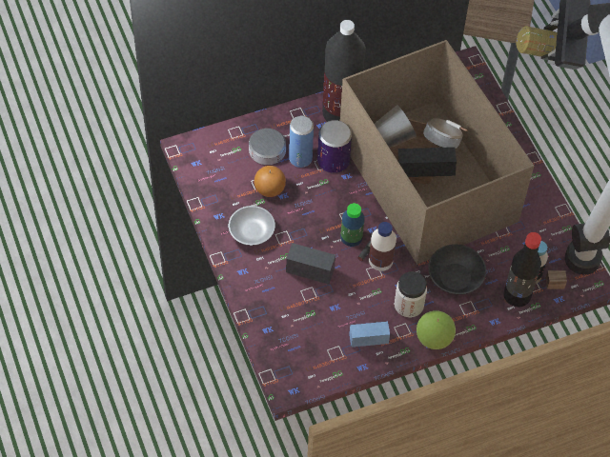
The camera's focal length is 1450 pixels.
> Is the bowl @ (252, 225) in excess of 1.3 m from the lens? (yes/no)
Yes.
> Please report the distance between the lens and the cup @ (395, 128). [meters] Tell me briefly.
3.21 m or so.
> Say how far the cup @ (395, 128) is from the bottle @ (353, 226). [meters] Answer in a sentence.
My estimate is 0.25 m.
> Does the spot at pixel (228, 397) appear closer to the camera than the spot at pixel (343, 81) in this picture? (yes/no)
No.
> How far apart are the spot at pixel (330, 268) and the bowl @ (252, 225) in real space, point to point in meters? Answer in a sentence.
They're about 0.23 m apart.
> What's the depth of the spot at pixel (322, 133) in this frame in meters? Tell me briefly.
Around 3.23 m.
